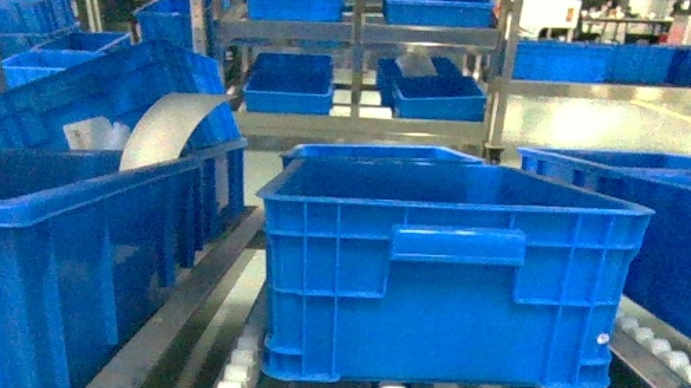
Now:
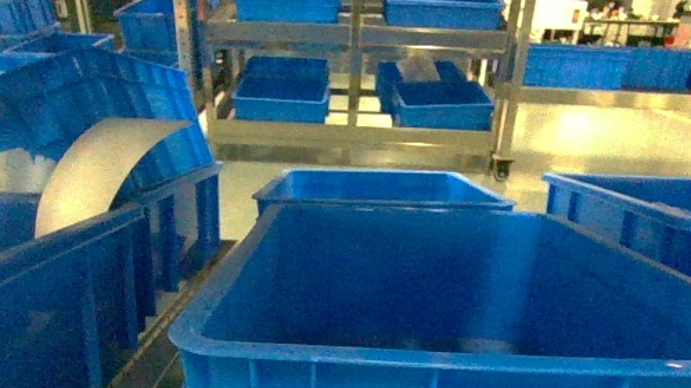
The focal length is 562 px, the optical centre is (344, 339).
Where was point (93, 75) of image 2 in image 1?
[160, 61]
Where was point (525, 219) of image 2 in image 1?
[490, 170]
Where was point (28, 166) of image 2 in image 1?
[107, 131]
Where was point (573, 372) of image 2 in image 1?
[482, 209]
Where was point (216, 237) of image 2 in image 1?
[241, 203]
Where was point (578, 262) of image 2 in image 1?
[523, 195]
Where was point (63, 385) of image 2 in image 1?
[152, 276]
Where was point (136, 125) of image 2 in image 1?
[194, 97]
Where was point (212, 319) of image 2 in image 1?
[276, 194]
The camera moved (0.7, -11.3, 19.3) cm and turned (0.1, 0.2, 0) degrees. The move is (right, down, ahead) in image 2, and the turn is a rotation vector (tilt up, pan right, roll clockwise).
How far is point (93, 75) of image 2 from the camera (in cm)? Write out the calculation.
Match in image 1: (160, 61)
Lens distortion: small
Corrected for the turn = (160, 61) rotated by (-0.1, -0.2, 0) degrees = (158, 62)
Disparity in x = 158 − 93 = 65 px
Pixels from centre = 158 − 344 = -186 px
Depth = (focal length × move right − pixels from centre × move ahead) ÷ disparity = (562 × 0.7 − (-186) × 19.3) ÷ 65 = (393.4 − (-3589.8)) ÷ 65 = 3983.2 ÷ 65 = 61.3 cm
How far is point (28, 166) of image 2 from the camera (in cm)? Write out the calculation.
Match in image 1: (107, 131)
Lens distortion: small
Corrected for the turn = (107, 131) rotated by (-0.1, -0.2, 0) degrees = (105, 132)
Disparity in x = 105 − 28 = 77 px
Pixels from centre = 105 − 344 = -239 px
Depth = (focal length × move right − pixels from centre × move ahead) ÷ disparity = (562 × 0.7 − (-239) × 19.3) ÷ 77 = (393.4 − (-4612.7)) ÷ 77 = 5006.1 ÷ 77 = 65.0 cm
